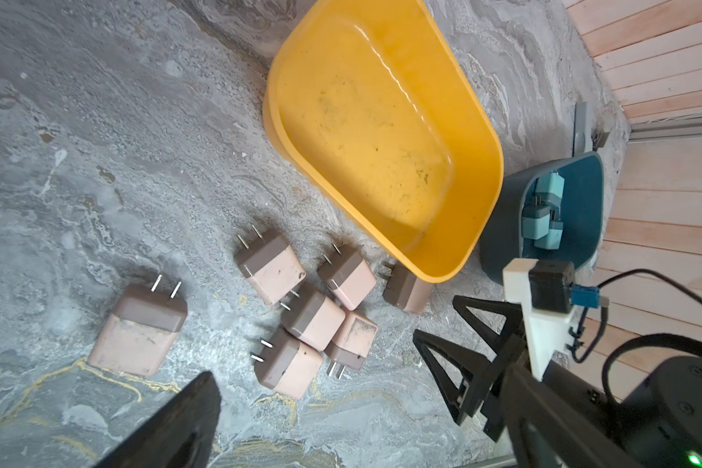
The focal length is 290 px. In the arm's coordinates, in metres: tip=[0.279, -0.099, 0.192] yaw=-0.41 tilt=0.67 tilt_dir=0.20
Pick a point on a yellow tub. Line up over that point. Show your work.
Yellow tub: pixel (377, 121)
Spot straight below the gripper: (252, 268)
Error right in the image ≈ 0.130 m
Error up in the image ≈ 0.118 m
Image right, in the arm's axes = (cos(yaw), sin(yaw)) = (cos(-0.41), sin(-0.41)) = (0.917, -0.399)
Image up, in the arm's axes = (-sin(yaw), cos(yaw)) = (0.399, 0.917)
Move = error right × image right + error up × image up = 0.130 × (0.917, -0.399) + 0.118 × (0.399, 0.917) = (0.166, 0.056) m
Goal = tip + move = (0.279, -0.099) + (0.166, 0.056) = (0.445, -0.043) m
Length of the move = √(0.166² + 0.056²) = 0.175 m
Lined up before the move (within 0.02 m)? 0.175 ≥ 0.02, so no
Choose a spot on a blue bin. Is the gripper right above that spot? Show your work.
Blue bin: pixel (504, 246)
Spot straight below the gripper: (252, 268)
Error right in the image ≈ 0.299 m
Error up in the image ≈ -0.014 m, after correcting for the viewing angle (in raw pixels, the point is above the landing spot)
Image right, in the arm's axes = (cos(yaw), sin(yaw)) = (cos(-0.41), sin(-0.41)) = (0.917, -0.399)
Image up, in the arm's axes = (-sin(yaw), cos(yaw)) = (0.399, 0.917)
Move = error right × image right + error up × image up = 0.299 × (0.917, -0.399) + (-0.014) × (0.399, 0.917) = (0.269, -0.132) m
Goal = tip + move = (0.279, -0.099) + (0.269, -0.132) = (0.548, -0.231) m
Length of the move = √(0.269² + (-0.132)²) = 0.300 m
Lined up (within 0.02 m)? 0.300 ≥ 0.02, so no
